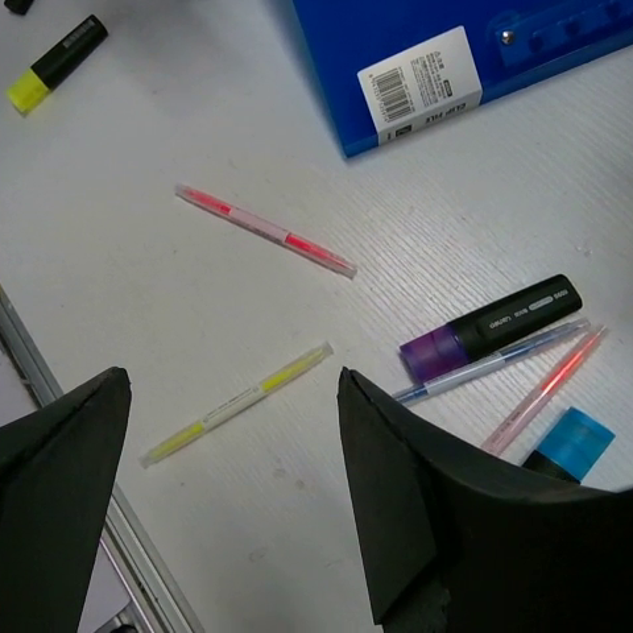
- To put the yellow pen at column 314, row 356 on the opposite side of the thin blue pen at column 542, row 342 in the camera's view, should it be moved left or right?
- right
- To put the thin blue pen at column 542, row 342 at the image centre by turning the camera, should the camera turn left or right?
- right
- The arm must reach the yellow pen at column 314, row 356, starting from the pink pen at column 194, row 197; which direction across the image is that, right or left?
- right
- Where would you grab the pink pen at column 194, row 197, its left or right side, to pull it in toward the middle of the image?
- right
